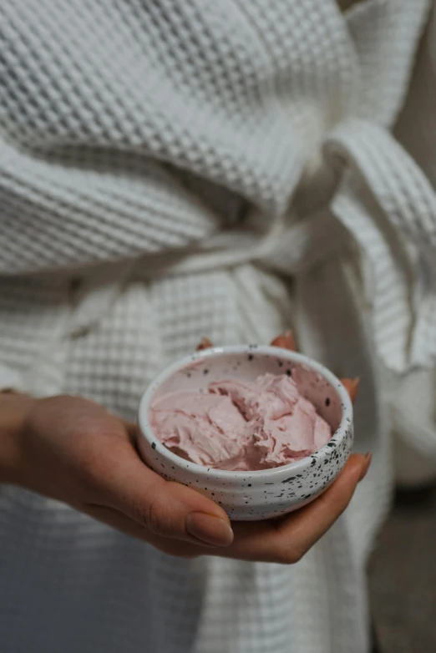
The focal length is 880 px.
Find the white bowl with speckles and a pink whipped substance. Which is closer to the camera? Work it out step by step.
White bowl with speckles: pixel (261, 482), depth ≈ 35.3 cm
Pink whipped substance: pixel (240, 424), depth ≈ 39.5 cm
Depths: 35.3 < 39.5
Closer: white bowl with speckles
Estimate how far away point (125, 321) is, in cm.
52.7
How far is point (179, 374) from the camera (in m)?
0.42
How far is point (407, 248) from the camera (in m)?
0.51
